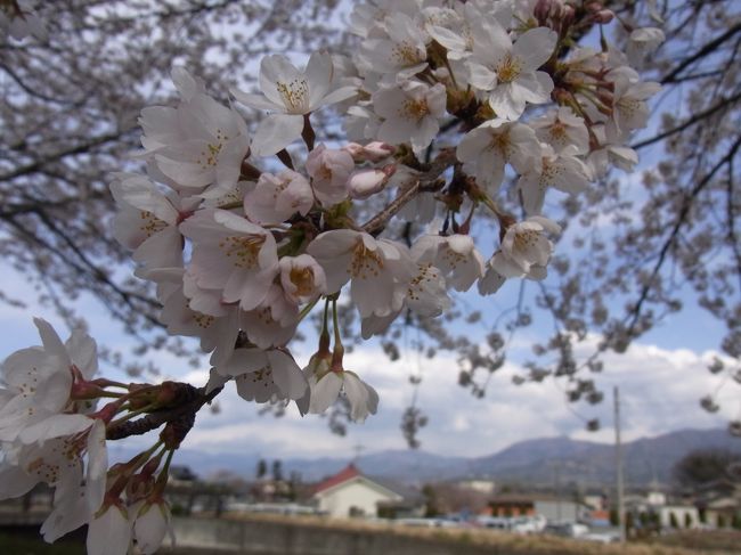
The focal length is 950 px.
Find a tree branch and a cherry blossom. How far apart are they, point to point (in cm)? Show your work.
Tree branch: at (412, 192), depth ≈ 30.7 cm
Cherry blossom: at (290, 98), depth ≈ 30.0 cm
Offset across the image ≈ 4.8 cm
Depth offset = 30.7 − 30.0 = 0.7 cm
Distance = √(offset across the image² + depth offset²) = √(4.8² + 0.7²) = 4.9 cm
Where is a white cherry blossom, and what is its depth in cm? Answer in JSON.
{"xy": [196, 141], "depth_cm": 27.4}
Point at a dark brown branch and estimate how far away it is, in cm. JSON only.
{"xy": [164, 414], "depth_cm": 27.1}
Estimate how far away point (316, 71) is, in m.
0.30
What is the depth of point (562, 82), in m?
0.38
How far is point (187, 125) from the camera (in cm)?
27.7
